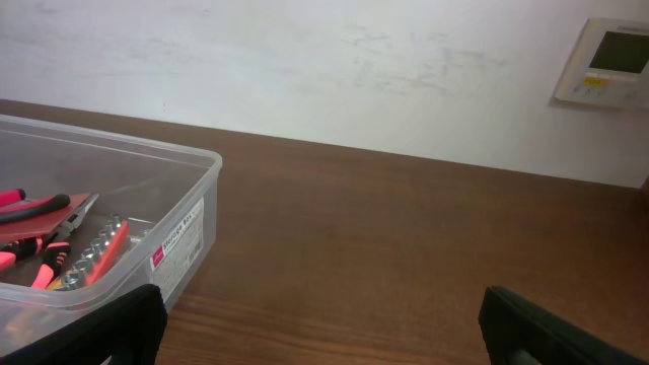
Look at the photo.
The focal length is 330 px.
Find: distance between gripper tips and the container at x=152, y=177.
Approx. 12.0 inches
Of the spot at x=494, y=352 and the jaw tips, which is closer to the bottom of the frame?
The spot at x=494, y=352
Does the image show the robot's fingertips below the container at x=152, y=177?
Yes
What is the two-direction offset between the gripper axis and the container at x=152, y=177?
Left by 7.0 inches; down by 2.7 inches
